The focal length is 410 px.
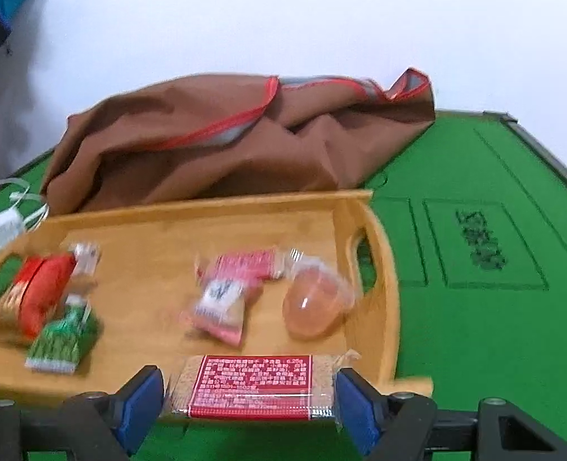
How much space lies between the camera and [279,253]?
34.5 cm

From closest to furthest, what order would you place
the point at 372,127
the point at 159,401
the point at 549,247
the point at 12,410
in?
1. the point at 12,410
2. the point at 159,401
3. the point at 549,247
4. the point at 372,127

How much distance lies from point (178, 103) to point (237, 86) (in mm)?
78

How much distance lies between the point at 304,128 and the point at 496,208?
237 millimetres

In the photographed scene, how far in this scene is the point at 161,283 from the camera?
1.092 ft

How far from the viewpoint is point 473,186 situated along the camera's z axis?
47.5 cm

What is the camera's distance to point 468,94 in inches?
30.03

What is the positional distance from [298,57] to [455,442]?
0.813 meters

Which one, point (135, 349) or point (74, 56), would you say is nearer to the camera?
point (135, 349)

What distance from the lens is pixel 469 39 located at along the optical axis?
70.8 centimetres

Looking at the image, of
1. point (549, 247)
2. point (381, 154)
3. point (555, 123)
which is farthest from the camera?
point (555, 123)

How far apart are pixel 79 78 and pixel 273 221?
2.476 feet

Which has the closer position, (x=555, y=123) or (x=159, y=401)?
(x=159, y=401)

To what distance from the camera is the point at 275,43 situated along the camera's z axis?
0.783 metres

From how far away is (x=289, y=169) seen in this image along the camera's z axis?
0.408 m

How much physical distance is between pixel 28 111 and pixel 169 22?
1.544ft

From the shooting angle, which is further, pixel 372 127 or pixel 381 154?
pixel 372 127

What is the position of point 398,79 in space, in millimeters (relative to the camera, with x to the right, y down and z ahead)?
(226, -295, 755)

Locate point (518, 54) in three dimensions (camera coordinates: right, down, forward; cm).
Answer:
(47.8, -36.5, 69.6)

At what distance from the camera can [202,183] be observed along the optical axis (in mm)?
419

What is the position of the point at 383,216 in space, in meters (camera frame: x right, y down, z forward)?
(0.104, -0.015, 0.424)

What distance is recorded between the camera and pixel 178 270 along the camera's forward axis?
0.349 meters

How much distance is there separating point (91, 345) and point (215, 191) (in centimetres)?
21.1
